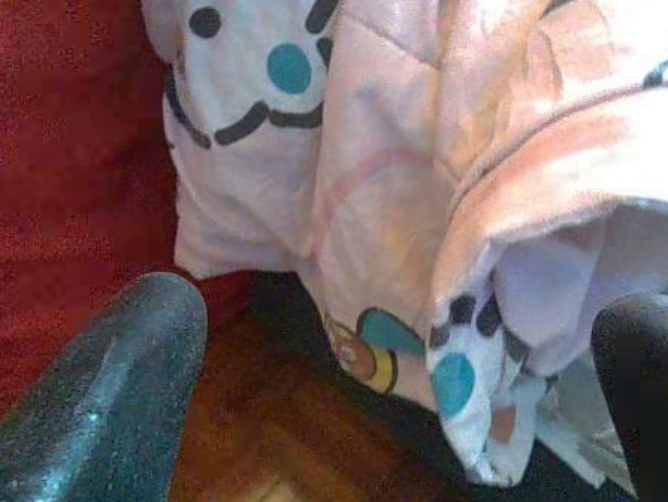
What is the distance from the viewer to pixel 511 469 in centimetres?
30.8

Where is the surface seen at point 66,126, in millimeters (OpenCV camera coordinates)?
(-176, -82, 411)

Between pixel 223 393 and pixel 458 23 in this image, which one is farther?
pixel 223 393

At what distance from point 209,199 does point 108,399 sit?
336 millimetres

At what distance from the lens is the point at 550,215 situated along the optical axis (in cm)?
17.0

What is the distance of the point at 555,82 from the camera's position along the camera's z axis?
20.2 centimetres

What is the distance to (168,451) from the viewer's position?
0.276ft

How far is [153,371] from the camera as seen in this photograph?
0.077m

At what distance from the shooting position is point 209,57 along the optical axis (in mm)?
353

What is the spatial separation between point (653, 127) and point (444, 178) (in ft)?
0.365

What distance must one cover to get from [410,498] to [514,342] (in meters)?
0.371

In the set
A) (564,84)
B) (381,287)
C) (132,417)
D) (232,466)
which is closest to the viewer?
(132,417)

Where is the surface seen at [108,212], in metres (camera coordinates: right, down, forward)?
(-0.172, -0.029, 0.472)

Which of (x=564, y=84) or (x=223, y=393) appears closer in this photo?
(x=564, y=84)

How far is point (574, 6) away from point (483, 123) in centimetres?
5.4

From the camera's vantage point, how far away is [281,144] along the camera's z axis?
1.157ft

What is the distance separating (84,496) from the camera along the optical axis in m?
0.060

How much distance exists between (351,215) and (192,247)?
0.508 feet

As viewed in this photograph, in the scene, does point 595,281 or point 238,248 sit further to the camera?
point 238,248

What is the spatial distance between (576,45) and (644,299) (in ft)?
0.463

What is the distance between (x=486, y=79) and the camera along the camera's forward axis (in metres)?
0.249

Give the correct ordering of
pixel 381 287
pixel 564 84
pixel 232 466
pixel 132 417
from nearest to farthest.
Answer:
pixel 132 417, pixel 564 84, pixel 381 287, pixel 232 466

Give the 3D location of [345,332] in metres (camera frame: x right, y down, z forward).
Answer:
(0.008, 0.052, 0.382)
